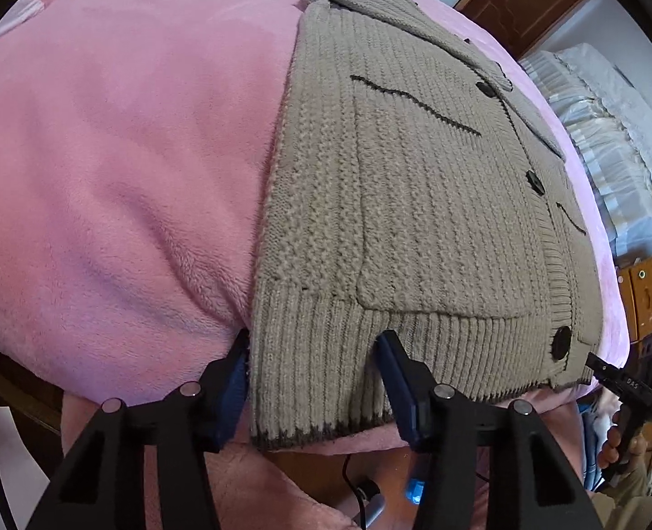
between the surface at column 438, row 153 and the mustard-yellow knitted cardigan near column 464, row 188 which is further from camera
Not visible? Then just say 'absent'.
absent
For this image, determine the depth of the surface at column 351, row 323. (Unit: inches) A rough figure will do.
4 in
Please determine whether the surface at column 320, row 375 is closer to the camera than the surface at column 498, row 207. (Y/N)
Y
